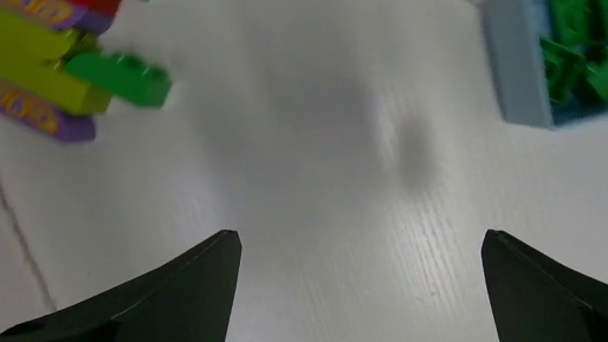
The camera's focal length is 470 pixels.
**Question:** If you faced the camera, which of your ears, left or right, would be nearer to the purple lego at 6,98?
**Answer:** right

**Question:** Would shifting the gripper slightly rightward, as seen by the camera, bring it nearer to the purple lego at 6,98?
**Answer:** no

